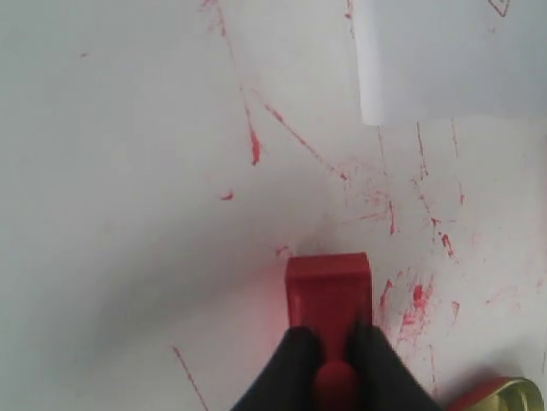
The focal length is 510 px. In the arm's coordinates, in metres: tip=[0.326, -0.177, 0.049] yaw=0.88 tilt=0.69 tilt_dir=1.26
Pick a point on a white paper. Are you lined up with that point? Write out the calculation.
White paper: pixel (434, 57)
Spot straight below the gripper: (271, 333)
Gap right in the image ≈ 0.059 m
Gap up in the image ≈ 0.080 m
Image right, in the arm's axes = (cos(yaw), sin(yaw)) = (cos(0.88), sin(0.88)) = (0.637, 0.771)
Image up, in the arm's axes = (-sin(yaw), cos(yaw)) = (-0.771, 0.637)
Move = gap right · image right + gap up · image up = 0.059 · (0.637, 0.771) + 0.080 · (-0.771, 0.637) = (-0.024, 0.096) m
New position = tip + move = (0.326, -0.177) + (-0.024, 0.096) = (0.302, -0.081) m
Distance to move = √((-0.024)² + 0.096²) = 0.099 m
Lined up (within 0.02 m)? 0.099 ≥ 0.02, so no
